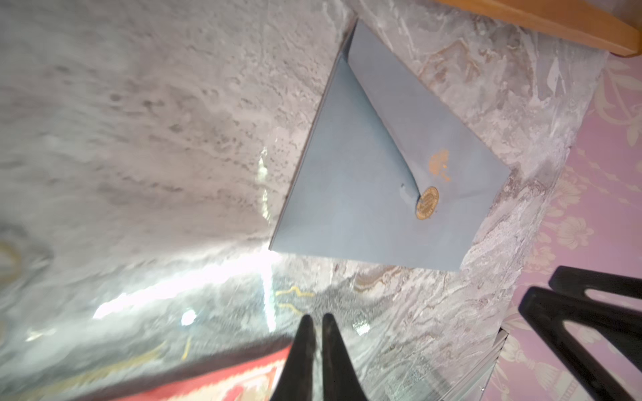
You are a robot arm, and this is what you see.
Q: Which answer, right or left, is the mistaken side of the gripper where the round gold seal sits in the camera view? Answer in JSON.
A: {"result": "left"}
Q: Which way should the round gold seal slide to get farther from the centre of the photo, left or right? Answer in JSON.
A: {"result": "right"}
